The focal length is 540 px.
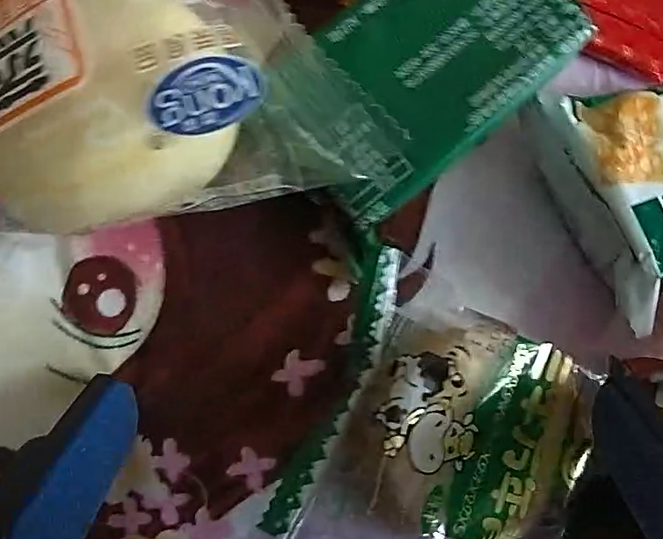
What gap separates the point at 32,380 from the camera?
0.110m

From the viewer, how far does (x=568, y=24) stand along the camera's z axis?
9.5 centimetres

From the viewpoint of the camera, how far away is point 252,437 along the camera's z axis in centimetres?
11.5

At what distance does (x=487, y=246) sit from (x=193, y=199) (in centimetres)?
7.4

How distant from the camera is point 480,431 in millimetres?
100

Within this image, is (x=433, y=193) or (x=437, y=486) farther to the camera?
(x=433, y=193)

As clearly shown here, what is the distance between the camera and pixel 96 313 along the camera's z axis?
11.6 centimetres

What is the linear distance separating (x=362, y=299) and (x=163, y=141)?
2.09 inches

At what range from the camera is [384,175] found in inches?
4.25

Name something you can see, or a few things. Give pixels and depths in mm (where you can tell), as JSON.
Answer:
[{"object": "green pack", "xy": [443, 61], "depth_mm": 102}, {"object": "clear-wrapped bun", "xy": [91, 114]}, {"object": "cow-print cake", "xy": [474, 453], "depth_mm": 98}]

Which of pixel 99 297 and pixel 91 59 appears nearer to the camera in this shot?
pixel 91 59

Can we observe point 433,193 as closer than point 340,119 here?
No

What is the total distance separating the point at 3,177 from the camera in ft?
0.278

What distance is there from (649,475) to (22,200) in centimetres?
12.3

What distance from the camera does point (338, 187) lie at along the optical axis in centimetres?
11.1

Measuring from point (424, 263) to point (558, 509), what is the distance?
66mm

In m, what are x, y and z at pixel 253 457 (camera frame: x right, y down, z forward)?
(-0.017, 0.042, 0.114)

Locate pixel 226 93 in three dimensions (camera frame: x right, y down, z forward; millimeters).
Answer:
(-18, -29, 86)
